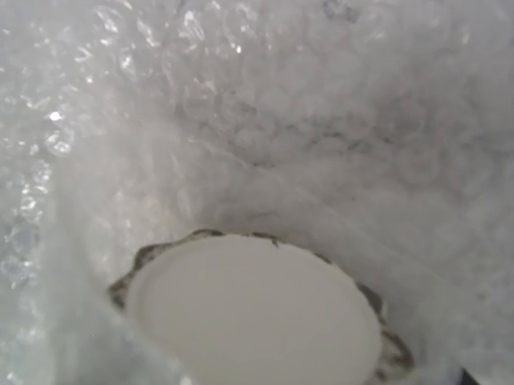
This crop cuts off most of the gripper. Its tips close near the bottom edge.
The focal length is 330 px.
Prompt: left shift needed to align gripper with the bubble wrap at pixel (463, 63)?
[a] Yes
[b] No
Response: [b]

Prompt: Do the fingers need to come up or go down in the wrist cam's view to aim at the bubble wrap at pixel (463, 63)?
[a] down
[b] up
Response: [b]

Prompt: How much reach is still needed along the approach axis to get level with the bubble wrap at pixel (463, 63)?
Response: 2.2 centimetres.

